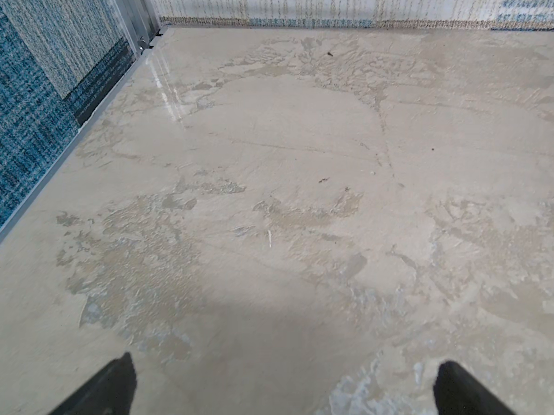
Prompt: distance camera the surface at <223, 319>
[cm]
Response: ~17 centimetres

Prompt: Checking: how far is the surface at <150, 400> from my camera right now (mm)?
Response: ~155 millimetres

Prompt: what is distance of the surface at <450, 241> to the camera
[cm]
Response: ~19 centimetres

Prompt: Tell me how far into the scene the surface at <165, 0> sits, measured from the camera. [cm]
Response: ~40 centimetres

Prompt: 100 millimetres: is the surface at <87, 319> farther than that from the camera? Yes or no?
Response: yes

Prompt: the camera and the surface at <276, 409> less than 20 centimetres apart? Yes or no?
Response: yes

